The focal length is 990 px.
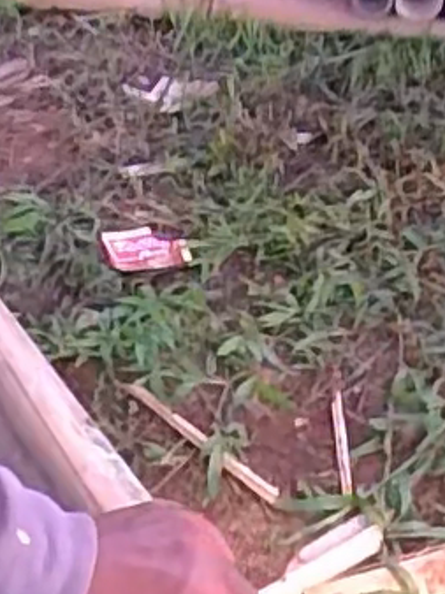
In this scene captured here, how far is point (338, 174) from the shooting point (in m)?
1.185

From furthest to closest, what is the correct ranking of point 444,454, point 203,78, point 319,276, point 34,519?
point 203,78 > point 319,276 > point 444,454 > point 34,519

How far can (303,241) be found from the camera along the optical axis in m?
1.083

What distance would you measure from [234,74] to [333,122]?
17.1 centimetres

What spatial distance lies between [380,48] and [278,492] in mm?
868

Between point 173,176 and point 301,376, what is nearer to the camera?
point 301,376

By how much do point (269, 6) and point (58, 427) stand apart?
1044 millimetres

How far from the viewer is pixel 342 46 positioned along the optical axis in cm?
149.1

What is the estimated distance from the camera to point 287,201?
114.1cm

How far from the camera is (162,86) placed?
1.341 meters

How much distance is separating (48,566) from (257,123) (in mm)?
921

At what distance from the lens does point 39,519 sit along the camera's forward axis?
1.518ft

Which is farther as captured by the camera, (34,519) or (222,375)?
(222,375)

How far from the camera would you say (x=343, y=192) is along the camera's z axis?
1.147 metres

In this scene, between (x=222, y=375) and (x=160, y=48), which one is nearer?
(x=222, y=375)

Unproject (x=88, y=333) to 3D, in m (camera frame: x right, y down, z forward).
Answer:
(-0.128, 0.034, 0.937)

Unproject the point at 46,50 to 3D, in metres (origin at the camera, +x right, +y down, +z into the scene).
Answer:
(-0.261, -0.367, 1.436)

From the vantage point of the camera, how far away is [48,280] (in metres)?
1.021

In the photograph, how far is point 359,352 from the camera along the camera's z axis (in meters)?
0.970

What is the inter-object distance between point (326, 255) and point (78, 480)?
20.38 inches

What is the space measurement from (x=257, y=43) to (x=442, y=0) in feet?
0.940

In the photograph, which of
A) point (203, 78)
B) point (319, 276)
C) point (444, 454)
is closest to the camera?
point (444, 454)

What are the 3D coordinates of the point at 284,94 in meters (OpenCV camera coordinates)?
(0.084, -0.280, 1.360)
